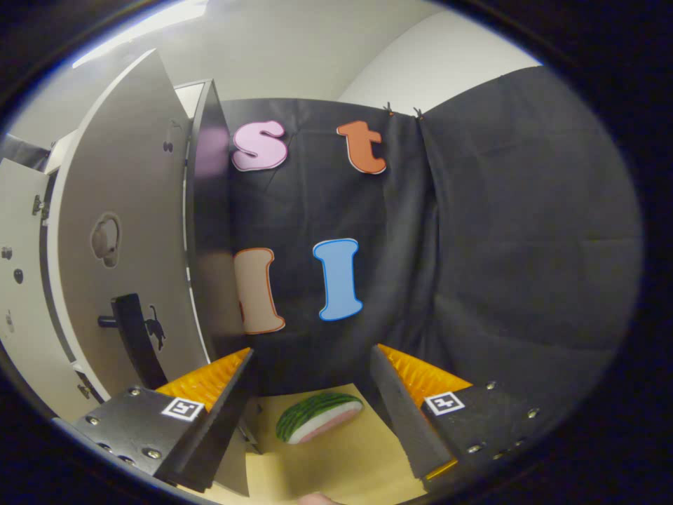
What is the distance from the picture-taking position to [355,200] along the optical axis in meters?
0.774

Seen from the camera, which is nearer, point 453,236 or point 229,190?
point 229,190

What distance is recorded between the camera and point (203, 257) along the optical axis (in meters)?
0.337

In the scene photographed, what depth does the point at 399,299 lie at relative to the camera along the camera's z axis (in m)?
0.819

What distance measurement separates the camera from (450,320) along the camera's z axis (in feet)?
2.626

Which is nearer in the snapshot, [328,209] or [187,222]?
[187,222]

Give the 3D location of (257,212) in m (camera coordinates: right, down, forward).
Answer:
(-0.244, -0.143, 0.662)

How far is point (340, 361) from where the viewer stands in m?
0.765

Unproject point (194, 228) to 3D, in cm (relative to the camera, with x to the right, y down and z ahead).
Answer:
(-21.9, -4.5, 29.8)

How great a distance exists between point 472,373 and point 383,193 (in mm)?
879

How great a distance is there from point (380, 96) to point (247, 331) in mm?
1787

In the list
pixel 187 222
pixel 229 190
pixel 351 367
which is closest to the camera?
pixel 187 222

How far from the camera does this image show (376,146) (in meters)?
0.806

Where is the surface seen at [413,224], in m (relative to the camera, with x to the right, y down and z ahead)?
(0.297, -0.120, 0.824)

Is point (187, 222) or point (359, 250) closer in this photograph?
point (187, 222)

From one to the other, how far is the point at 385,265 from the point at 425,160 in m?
0.558

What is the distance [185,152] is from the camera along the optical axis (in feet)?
0.959

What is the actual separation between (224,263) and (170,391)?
1.559 ft

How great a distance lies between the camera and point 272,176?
2.209ft

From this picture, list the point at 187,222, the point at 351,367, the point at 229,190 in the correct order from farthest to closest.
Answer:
the point at 351,367
the point at 229,190
the point at 187,222

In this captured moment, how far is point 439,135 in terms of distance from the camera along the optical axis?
2.603 ft

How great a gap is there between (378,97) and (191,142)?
1552 mm

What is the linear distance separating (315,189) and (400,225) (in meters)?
0.352
